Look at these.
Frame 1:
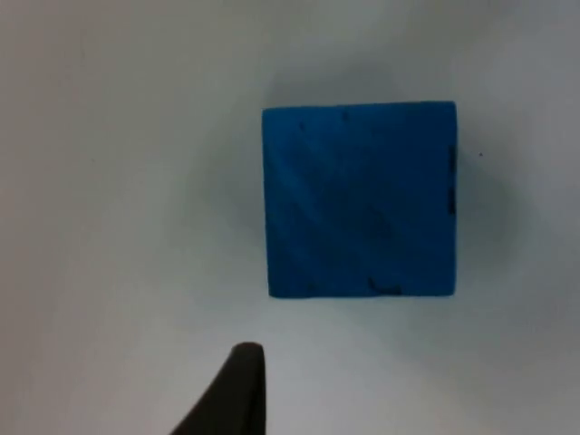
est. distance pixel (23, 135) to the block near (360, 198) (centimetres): 12.2
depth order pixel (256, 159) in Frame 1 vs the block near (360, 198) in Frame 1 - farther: pixel (256, 159) in Frame 1
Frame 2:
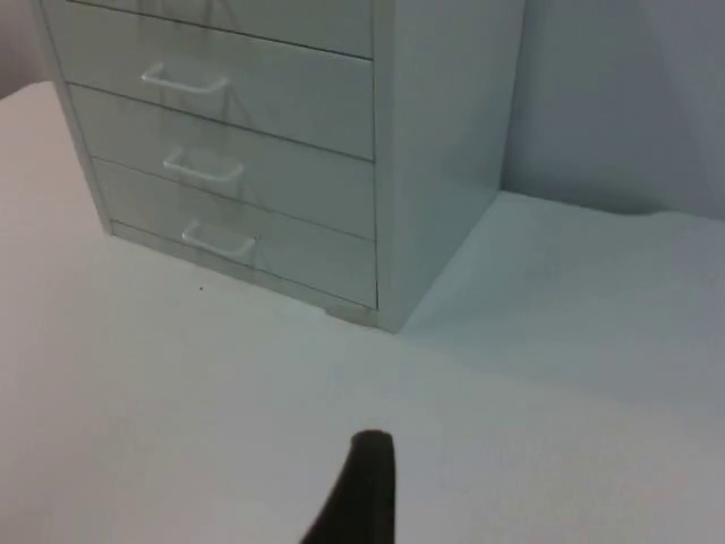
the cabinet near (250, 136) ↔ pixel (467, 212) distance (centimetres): 25.1
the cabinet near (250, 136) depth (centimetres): 54.6
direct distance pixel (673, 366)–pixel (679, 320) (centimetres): 6.2
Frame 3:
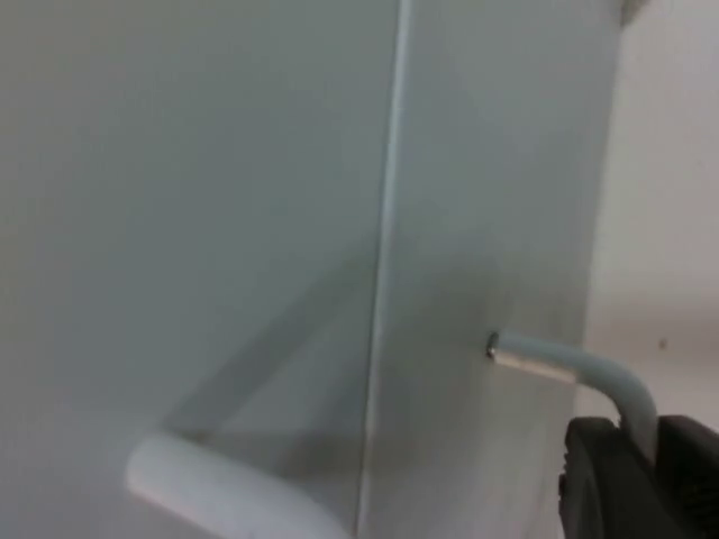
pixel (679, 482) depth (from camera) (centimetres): 11.1
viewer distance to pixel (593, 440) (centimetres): 10.8
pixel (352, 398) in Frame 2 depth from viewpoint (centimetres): 55.8
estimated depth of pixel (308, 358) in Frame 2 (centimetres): 59.4
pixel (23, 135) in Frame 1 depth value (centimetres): 19.2
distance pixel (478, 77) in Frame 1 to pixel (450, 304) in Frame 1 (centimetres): 7.9
